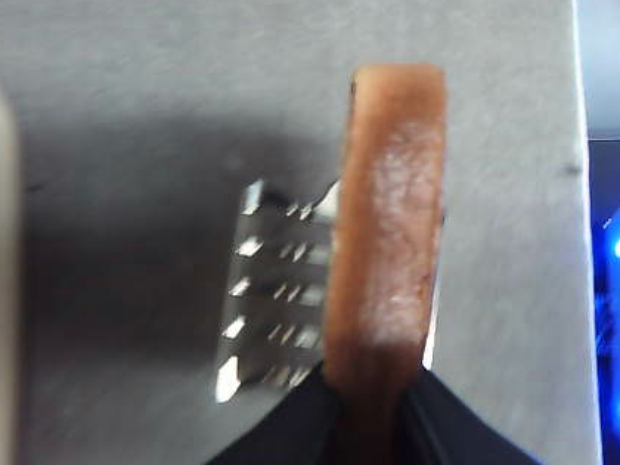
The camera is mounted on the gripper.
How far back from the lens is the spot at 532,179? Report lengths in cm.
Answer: 29.9
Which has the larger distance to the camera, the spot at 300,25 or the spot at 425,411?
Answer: spot at 300,25
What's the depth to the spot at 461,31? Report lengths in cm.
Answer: 31.1
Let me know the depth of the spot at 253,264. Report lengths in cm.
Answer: 31.7
